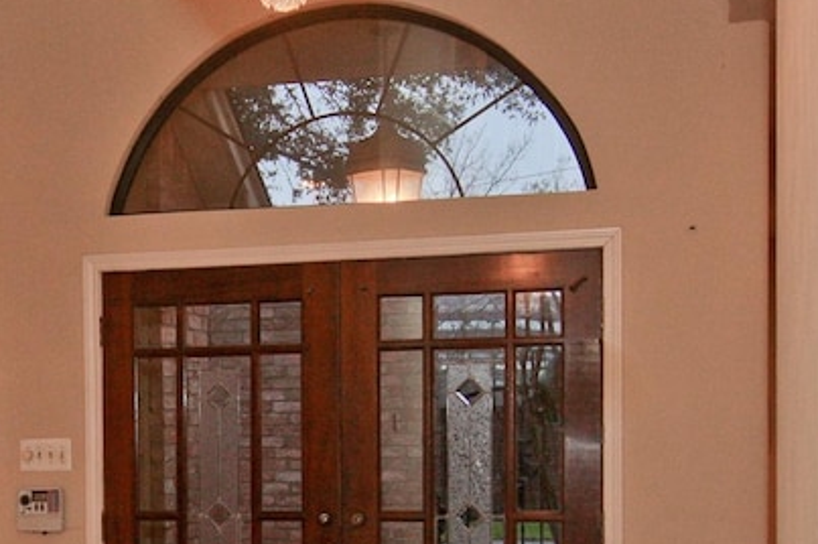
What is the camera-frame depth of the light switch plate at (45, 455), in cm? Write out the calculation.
Edges: (19, 456), (72, 454)
Actual span parallel to the image plane ≈ 21.3 cm
Apparent span = √((72 − 19)² + (456 − 454)²) = 53 px
Focal length ≈ 1260 px
Depth = focal length × actual span / apparent span = 1260 × 21.3 / 53 = 506.4 cm
